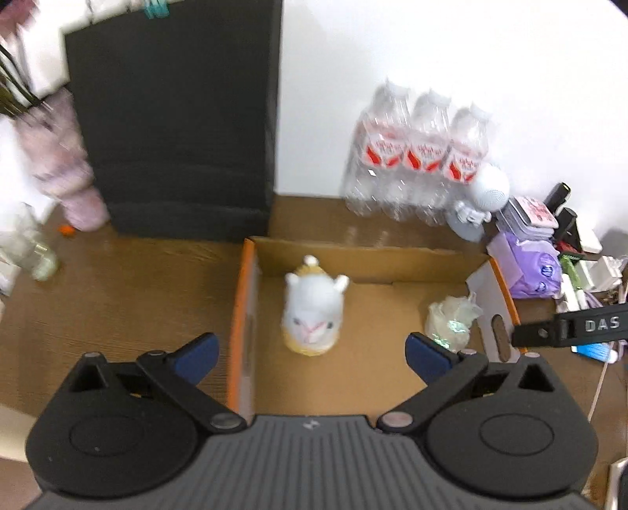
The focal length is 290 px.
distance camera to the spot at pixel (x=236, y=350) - 24.4 cm.
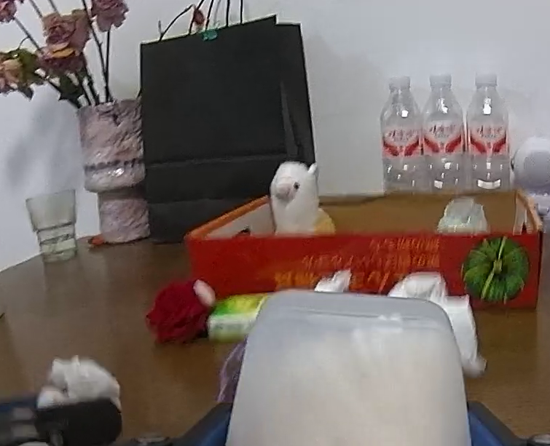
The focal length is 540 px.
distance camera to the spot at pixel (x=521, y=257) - 40.8 cm.
